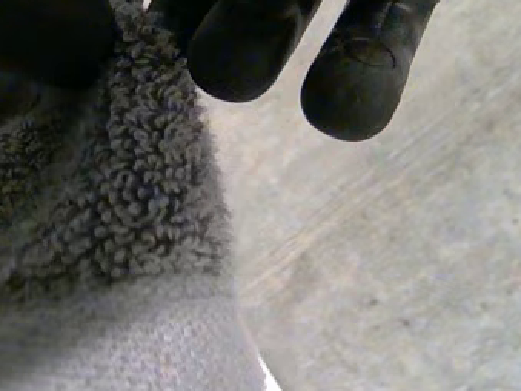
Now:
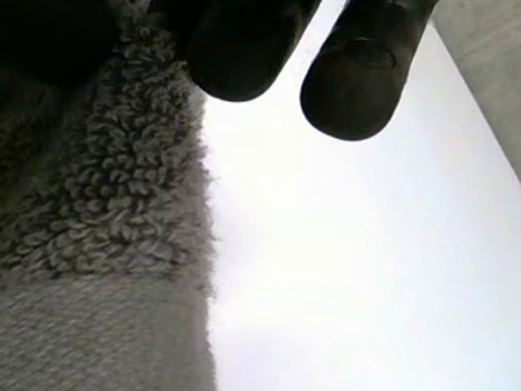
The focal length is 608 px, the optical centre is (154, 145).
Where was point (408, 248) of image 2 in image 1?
out of view
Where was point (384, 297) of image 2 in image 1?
out of view
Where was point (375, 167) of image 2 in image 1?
out of view
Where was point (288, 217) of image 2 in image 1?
out of view
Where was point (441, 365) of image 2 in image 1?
out of view
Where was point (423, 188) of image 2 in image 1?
out of view
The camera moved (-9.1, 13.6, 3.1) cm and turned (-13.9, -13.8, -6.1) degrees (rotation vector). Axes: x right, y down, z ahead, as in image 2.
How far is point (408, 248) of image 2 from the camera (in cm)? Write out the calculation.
Match in image 1: out of view, so can't triangulate
Depth ≈ 49.6 cm
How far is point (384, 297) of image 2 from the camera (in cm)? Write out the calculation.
Match in image 1: out of view, so can't triangulate
Depth ≈ 45.3 cm
